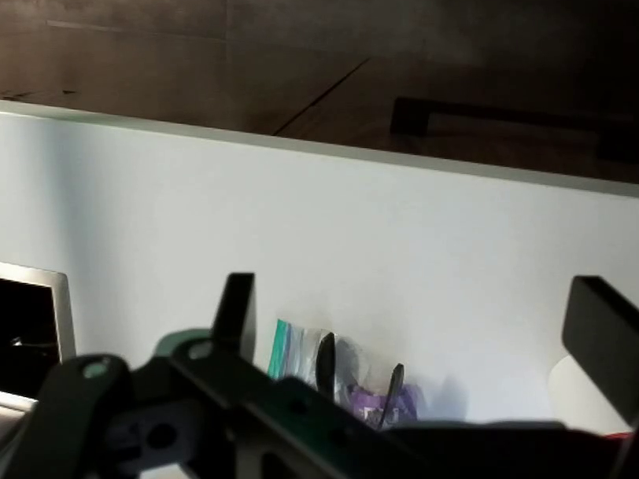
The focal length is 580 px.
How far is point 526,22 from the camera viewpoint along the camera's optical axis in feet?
3.941

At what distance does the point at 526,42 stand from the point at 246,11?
0.609 metres

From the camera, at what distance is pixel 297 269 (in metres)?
0.497

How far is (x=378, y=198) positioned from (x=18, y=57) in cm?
62.6

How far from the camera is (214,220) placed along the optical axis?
0.495m

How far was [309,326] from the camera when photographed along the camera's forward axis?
518 mm

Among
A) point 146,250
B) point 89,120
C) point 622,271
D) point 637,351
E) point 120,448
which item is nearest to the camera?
point 120,448

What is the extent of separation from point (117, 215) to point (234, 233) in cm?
11.1

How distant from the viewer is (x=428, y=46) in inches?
49.26

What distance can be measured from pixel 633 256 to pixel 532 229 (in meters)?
0.075

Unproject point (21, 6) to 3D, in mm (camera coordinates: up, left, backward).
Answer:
(576, 737, -1400)

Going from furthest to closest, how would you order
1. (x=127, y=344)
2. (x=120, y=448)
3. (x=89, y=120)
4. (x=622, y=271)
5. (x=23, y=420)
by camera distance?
(x=23, y=420) > (x=127, y=344) > (x=89, y=120) > (x=622, y=271) > (x=120, y=448)

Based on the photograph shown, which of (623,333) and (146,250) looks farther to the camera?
(146,250)

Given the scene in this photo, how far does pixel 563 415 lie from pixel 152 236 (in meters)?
0.369

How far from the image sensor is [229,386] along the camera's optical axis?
10.2 cm

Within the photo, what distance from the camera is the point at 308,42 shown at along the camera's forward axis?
1.297 metres

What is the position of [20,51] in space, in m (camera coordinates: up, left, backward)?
(0.284, 0.453, -0.856)

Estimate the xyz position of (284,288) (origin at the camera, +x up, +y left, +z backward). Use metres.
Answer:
(-0.043, 0.031, -0.508)

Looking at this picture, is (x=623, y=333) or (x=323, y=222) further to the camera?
(x=323, y=222)

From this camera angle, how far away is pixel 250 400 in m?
0.092

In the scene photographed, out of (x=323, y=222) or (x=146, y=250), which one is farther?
(x=146, y=250)

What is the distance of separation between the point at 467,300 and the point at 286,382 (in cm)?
40.2

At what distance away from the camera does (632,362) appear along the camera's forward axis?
0.431 ft
